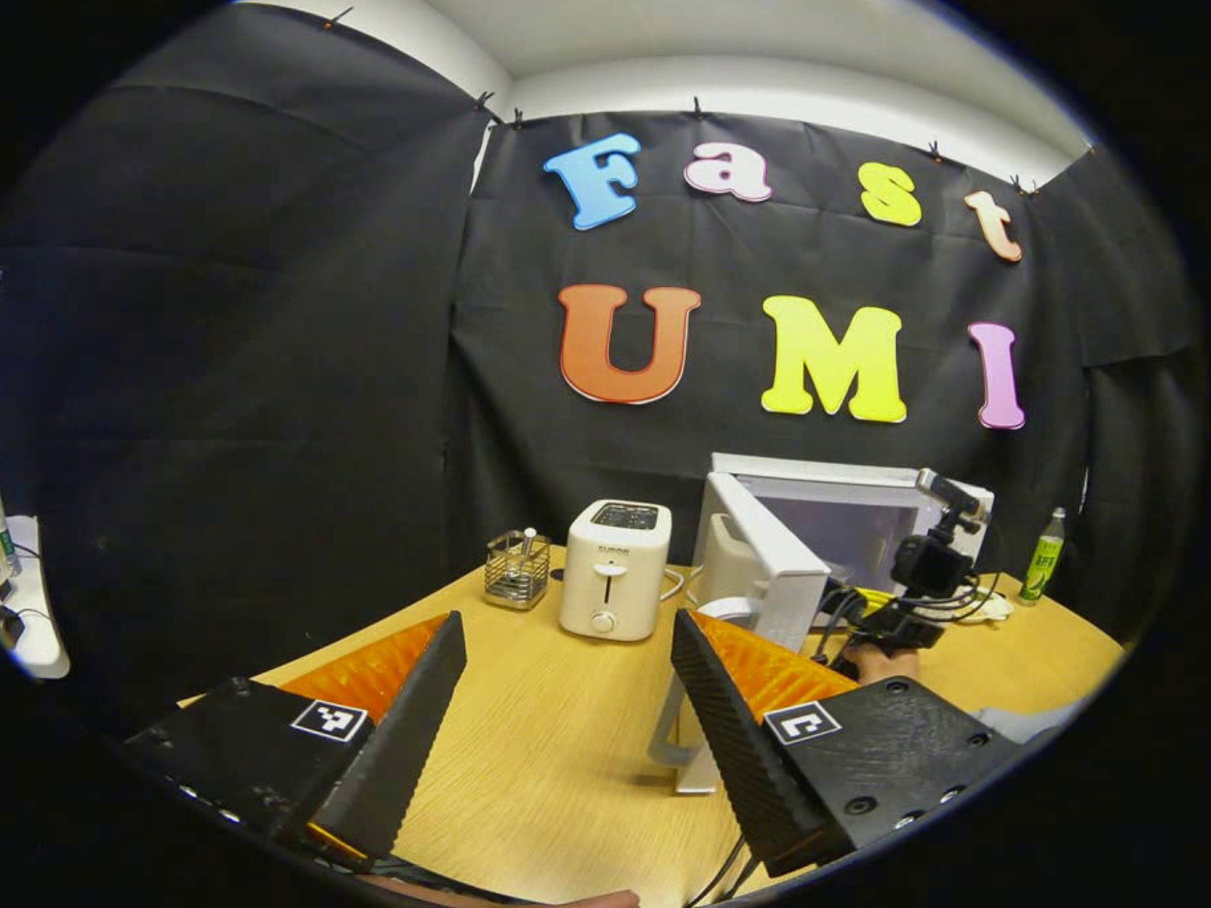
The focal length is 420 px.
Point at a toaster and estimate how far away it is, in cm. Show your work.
Pixel: (621, 531)
Endpoints: (567, 563), (663, 575)
Size in the image = sqrt((663 - 567)^2 + (575 - 563)^2) = 97 px
Actual size: about 11.4 cm
Depth = focal length * actual size / size in the image = 420 * 11.4 / 97 = 49.4 cm
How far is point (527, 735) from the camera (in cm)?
28.1
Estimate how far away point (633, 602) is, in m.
0.459
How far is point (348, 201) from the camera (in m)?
0.670
